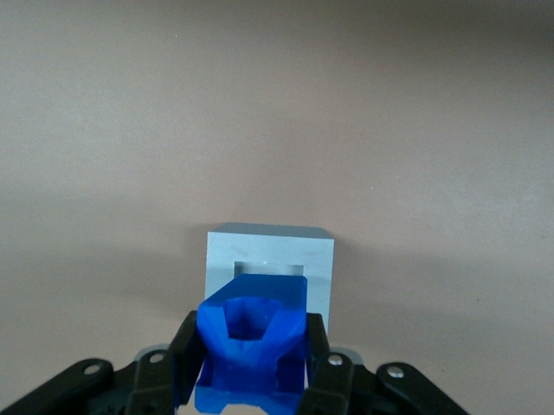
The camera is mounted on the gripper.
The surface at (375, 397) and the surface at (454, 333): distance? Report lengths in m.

0.274 m

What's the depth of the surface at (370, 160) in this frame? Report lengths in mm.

313 mm

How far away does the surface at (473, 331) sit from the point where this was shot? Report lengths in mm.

320 mm

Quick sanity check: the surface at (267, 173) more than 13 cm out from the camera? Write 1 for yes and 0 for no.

1

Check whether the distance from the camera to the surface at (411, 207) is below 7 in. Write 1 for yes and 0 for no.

0

